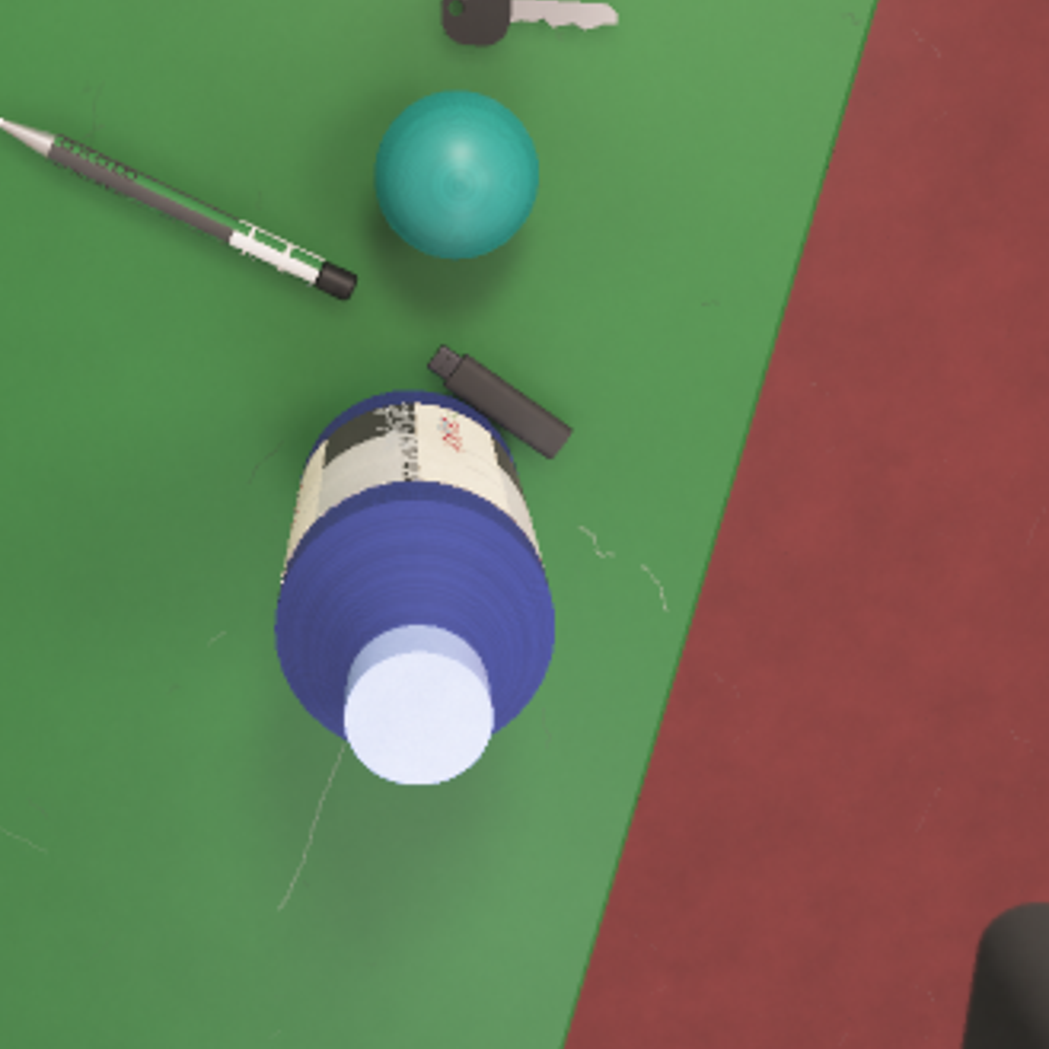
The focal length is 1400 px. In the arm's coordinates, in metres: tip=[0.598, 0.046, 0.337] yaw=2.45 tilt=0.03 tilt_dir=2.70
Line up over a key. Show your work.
Key: at (502, 11)
Going straight down, the gripper lands at: (365, 285)
Offset right in the picture ≈ 0.037 m
Offset up in the picture ≈ 0.073 m
Picture right, in the arm's axes = (cos(yaw), sin(yaw)) = (cos(2.45), sin(2.45)) = (-0.770, 0.638)
Picture up, in the arm's axes = (-sin(yaw), cos(yaw)) = (-0.638, -0.770)
Move = offset right × picture right + offset up × picture up = 0.037 × (-0.770, 0.638) + 0.073 × (-0.638, -0.770) = (-0.075, -0.033) m
Target = tip + move = (0.598, 0.046) + (-0.075, -0.033) = (0.523, 0.013) m
Length of the move = √((-0.075)² + (-0.033)²) = 0.082 m
Lined up before moving (within 0.02 m)? 0.082 ≥ 0.02, so no
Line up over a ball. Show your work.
Ball: at (457, 173)
Going straight down, the gripper lands at: (365, 285)
Offset right in the picture ≈ 0.024 m
Offset up in the picture ≈ 0.035 m
Picture right, in the arm's axes = (cos(yaw), sin(yaw)) = (cos(2.45), sin(2.45)) = (-0.770, 0.638)
Picture up, in the arm's axes = (-sin(yaw), cos(yaw)) = (-0.638, -0.770)
Move = offset right × picture right + offset up × picture up = 0.024 × (-0.770, 0.638) + 0.035 × (-0.638, -0.770) = (-0.041, -0.012) m
Target = tip + move = (0.598, 0.046) + (-0.041, -0.012) = (0.557, 0.034) m
Length of the move = √((-0.041)² + (-0.012)²) = 0.043 m
Lined up before moving (within 0.02 m)? 0.043 ≥ 0.02, so no
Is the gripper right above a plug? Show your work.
Plug: at (502, 403)
Going straight down, the gripper lands at: (365, 285)
Offset right in the picture ≈ 0.039 m
Offset up in the picture ≈ -0.033 m
Picture right, in the arm's axes = (cos(yaw), sin(yaw)) = (cos(2.45), sin(2.45)) = (-0.770, 0.638)
Picture up, in the arm's axes = (-sin(yaw), cos(yaw)) = (-0.638, -0.770)
Move = offset right × picture right + offset up × picture up = 0.039 × (-0.770, 0.638) + (-0.033) × (-0.638, -0.770) = (-0.009, 0.050) m
Target = tip + move = (0.598, 0.046) + (-0.009, 0.050) = (0.589, 0.096) m
Length of the move = √((-0.009)² + 0.050²) = 0.051 m
Lined up (within 0.02 m)? 0.051 ≥ 0.02, so no
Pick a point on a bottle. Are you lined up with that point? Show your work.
Bottle: at (412, 588)
Going straight down, the gripper lands at: (365, 285)
Offset right in the picture ≈ 0.012 m
Offset up in the picture ≈ -0.044 m
Picture right, in the arm's axes = (cos(yaw), sin(yaw)) = (cos(2.45), sin(2.45)) = (-0.770, 0.638)
Picture up, in the arm's axes = (-sin(yaw), cos(yaw)) = (-0.638, -0.770)
Move = offset right × picture right + offset up × picture up = 0.012 × (-0.770, 0.638) + (-0.044) × (-0.638, -0.770) = (0.019, 0.042) m
Target = tip + move = (0.598, 0.046) + (0.019, 0.042) = (0.617, 0.088) m
Length of the move = √(0.019² + 0.042²) = 0.046 m
Lined up (within 0.02 m)? 0.046 ≥ 0.02, so no
